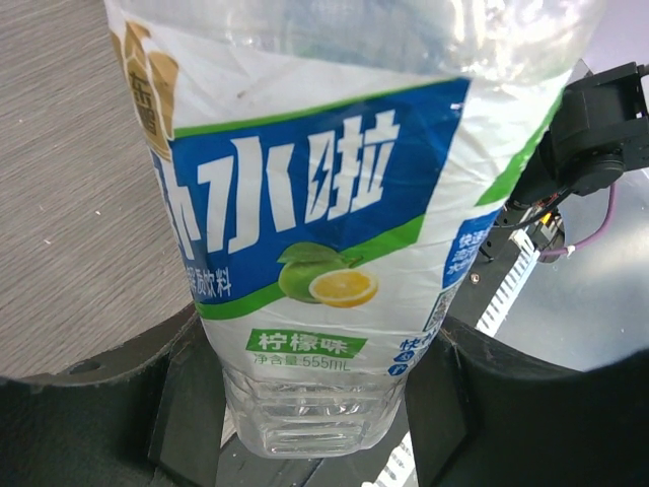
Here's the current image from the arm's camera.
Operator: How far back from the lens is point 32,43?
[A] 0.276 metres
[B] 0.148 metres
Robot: A
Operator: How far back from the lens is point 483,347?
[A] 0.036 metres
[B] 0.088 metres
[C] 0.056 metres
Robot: B
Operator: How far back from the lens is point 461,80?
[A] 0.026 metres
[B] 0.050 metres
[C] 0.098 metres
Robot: B
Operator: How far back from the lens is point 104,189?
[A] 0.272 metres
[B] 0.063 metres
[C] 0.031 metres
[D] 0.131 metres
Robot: A
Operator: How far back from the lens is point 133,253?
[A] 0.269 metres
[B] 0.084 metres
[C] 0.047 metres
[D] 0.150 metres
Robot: A
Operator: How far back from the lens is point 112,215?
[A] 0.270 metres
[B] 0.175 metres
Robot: A
